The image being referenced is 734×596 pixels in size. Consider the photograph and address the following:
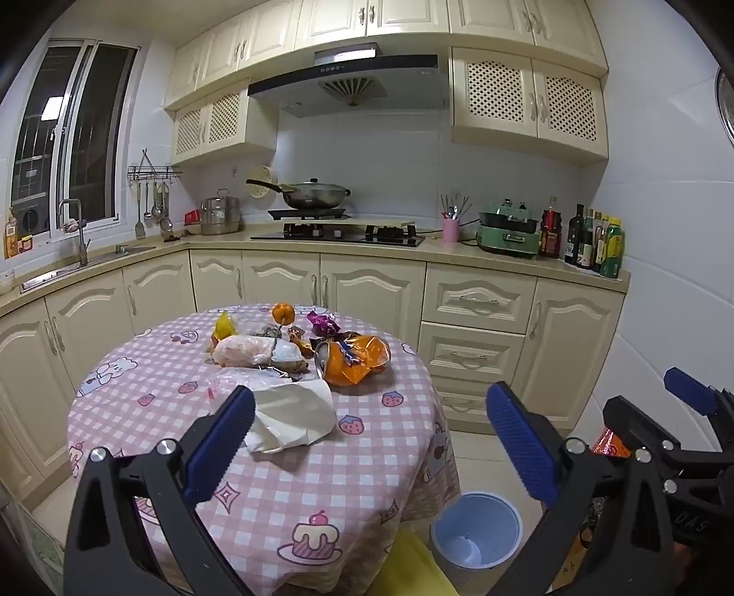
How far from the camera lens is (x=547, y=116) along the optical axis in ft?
2.721

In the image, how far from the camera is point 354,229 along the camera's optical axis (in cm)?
128.3

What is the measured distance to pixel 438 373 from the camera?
1086 millimetres

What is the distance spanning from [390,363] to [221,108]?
1.791m

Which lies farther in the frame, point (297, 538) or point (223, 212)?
point (223, 212)

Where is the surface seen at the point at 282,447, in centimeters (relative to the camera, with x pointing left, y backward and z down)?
(7.6, -21.6, 12.2)

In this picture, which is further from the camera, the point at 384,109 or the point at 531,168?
the point at 384,109

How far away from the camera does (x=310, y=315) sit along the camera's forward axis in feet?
1.684

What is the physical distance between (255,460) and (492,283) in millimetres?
902

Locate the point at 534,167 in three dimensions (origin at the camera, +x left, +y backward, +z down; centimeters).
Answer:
(-86.8, -116.9, -73.6)

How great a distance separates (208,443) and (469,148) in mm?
1577

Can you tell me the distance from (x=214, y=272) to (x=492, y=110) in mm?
1500

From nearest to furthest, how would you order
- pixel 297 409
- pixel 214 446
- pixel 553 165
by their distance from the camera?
pixel 214 446 < pixel 297 409 < pixel 553 165

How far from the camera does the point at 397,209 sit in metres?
1.464

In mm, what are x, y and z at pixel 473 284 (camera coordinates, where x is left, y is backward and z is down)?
(-360, -937, -77)

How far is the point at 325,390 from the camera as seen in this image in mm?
267

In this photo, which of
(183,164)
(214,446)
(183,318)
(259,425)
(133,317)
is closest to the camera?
(214,446)

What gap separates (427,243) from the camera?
45.95 inches

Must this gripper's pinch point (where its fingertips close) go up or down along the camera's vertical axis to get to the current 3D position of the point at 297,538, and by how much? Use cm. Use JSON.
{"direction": "down", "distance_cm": 14.1}

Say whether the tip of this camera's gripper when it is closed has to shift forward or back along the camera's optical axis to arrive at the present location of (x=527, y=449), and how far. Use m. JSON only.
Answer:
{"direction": "back", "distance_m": 0.058}

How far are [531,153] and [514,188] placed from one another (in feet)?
0.750

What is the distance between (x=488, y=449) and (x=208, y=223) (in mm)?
1973

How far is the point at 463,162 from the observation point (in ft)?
4.216

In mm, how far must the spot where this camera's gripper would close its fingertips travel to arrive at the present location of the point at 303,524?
151

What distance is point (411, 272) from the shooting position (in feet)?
3.247

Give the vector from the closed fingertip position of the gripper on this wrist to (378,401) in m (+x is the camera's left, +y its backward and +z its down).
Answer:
(-0.011, -0.200, 0.080)
